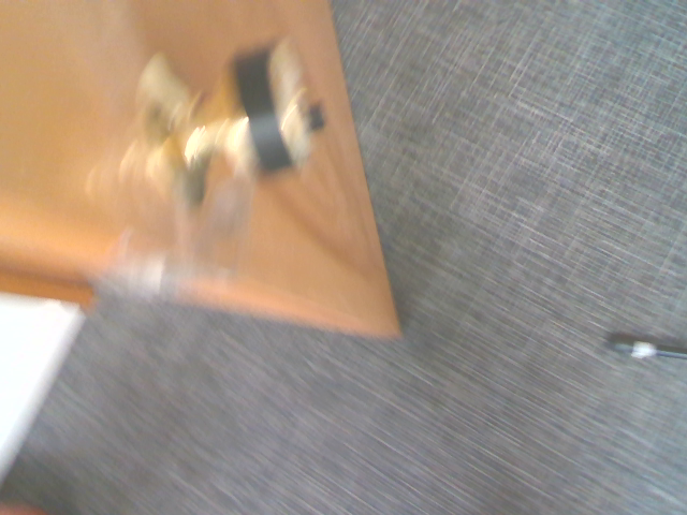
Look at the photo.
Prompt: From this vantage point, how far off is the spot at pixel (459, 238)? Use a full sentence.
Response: Seen from the camera, the spot at pixel (459, 238) lies at a depth of 1.20 metres.

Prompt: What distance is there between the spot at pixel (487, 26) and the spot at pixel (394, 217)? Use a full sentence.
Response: The spot at pixel (394, 217) lies at a distance from the spot at pixel (487, 26) of about 0.41 metres.

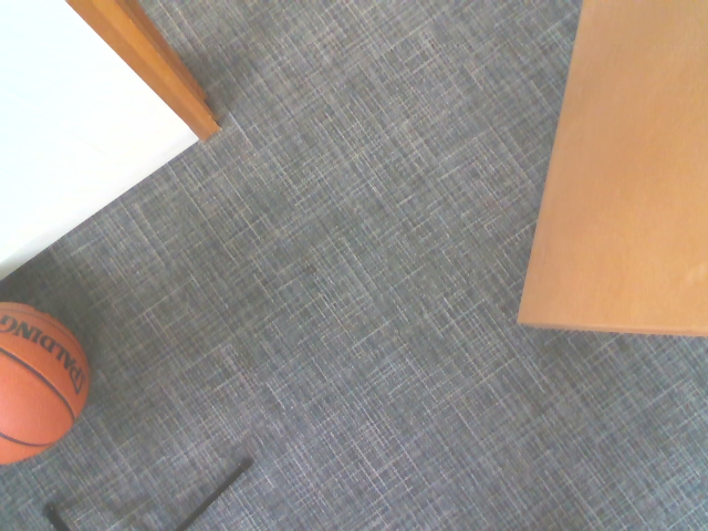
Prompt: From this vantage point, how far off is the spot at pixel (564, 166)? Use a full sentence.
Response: Seen from the camera, the spot at pixel (564, 166) lies at a depth of 0.96 metres.

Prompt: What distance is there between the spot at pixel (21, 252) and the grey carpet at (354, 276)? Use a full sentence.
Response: The grey carpet at (354, 276) lies at a distance from the spot at pixel (21, 252) of about 0.52 metres.

